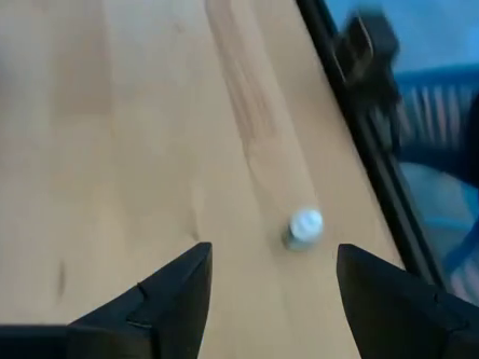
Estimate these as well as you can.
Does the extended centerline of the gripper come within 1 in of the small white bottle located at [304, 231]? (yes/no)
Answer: no
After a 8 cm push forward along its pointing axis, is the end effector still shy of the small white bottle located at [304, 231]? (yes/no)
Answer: yes
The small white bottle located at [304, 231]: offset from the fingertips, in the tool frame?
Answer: right by 1.2 in, then down by 1.6 in, then forward by 4.1 in
